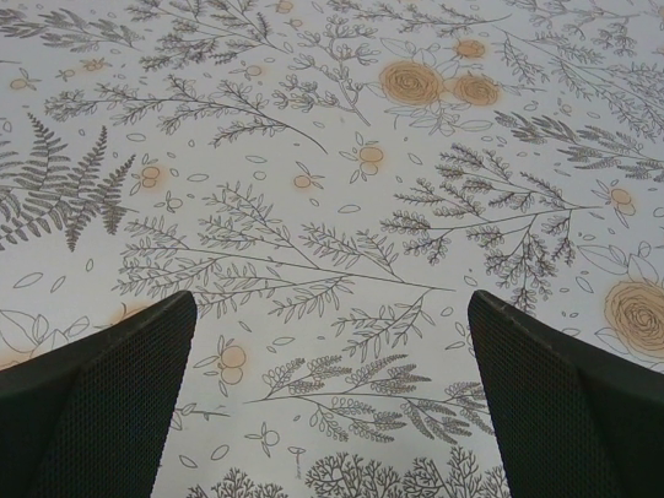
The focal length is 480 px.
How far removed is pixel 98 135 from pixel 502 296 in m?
0.224

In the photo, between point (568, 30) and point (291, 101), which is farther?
point (568, 30)

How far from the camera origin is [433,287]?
22.6cm

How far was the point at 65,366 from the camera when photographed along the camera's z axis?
3.45 inches

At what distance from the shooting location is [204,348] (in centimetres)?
20.4

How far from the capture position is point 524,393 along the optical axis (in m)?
0.106

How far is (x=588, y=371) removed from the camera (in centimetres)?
8.5

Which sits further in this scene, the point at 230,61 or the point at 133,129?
the point at 230,61

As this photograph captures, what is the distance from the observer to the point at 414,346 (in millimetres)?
211

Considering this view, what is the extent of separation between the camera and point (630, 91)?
0.997 ft

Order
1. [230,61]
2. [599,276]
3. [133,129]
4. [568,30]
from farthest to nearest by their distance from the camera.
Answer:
[568,30] → [230,61] → [133,129] → [599,276]

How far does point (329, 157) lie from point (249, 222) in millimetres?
58

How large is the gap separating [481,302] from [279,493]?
0.106 meters

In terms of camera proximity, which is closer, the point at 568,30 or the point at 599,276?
the point at 599,276

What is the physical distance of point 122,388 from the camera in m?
0.100

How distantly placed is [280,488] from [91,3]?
31.8cm

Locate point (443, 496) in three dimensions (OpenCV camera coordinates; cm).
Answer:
(4.2, 9.3, 18.2)

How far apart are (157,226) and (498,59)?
0.237 meters

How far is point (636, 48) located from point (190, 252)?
0.326 metres

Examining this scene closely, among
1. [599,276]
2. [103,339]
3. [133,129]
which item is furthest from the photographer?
[133,129]

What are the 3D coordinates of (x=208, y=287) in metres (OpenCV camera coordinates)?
(-0.056, 0.017, 0.218)

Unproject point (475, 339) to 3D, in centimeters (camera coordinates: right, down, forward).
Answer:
(4.3, 2.7, 14.4)

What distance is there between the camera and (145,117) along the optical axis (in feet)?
0.875
